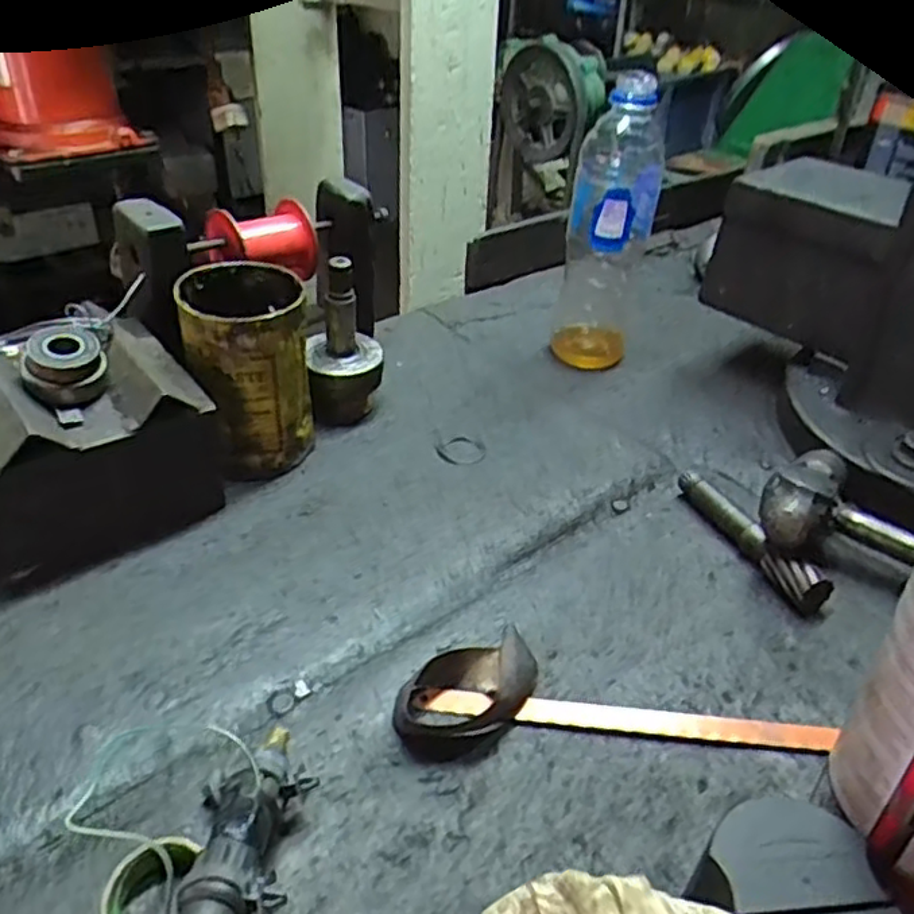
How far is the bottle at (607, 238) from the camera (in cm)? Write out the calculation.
Edge pixels: (639, 71), (581, 370)
True size ~ 23.2 cm
Size in pixels = sqrt((639 - 581)**2 + (370 - 71)**2) = 305 px
Focal length ~ 790 px
Depth = focal length * true size / size in pixels = 790 * 23.2 / 305 = 60.1 cm
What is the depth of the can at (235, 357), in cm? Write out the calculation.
Edge pixels: (234, 260), (276, 476)
True size ~ 13.7 cm
Size in pixels = sqrt((276 - 234)**2 + (476 - 260)**2) = 220 px
Depth = focal length * true size / size in pixels = 790 * 13.7 / 220 = 49.2 cm
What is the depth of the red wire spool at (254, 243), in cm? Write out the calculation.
Edge pixels: (205, 222), (318, 246)
True size ~ 7.6 cm
Size in pixels = sqrt((318 - 205)**2 + (246 - 222)**2) = 116 px
Depth = focal length * true size / size in pixels = 790 * 7.6 / 116 = 51.8 cm
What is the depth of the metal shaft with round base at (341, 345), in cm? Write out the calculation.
Edge pixels: (329, 259), (355, 424)
True size ~ 11.3 cm
Size in pixels = sqrt((355 - 329)**2 + (424 - 259)**2) = 167 px
Depth = focal length * true size / size in pixels = 790 * 11.3 / 167 = 53.5 cm
